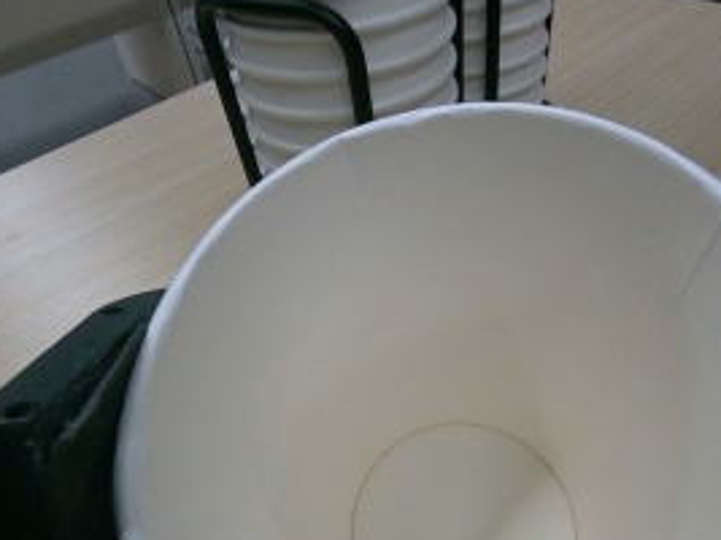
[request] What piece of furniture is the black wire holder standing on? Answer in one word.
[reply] Table
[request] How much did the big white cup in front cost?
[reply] Can't tell from the photo.
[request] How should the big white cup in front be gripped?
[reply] Hold it gently by the side so its thin wall doesn't get crushed.
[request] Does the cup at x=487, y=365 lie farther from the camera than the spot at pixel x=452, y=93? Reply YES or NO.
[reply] NO
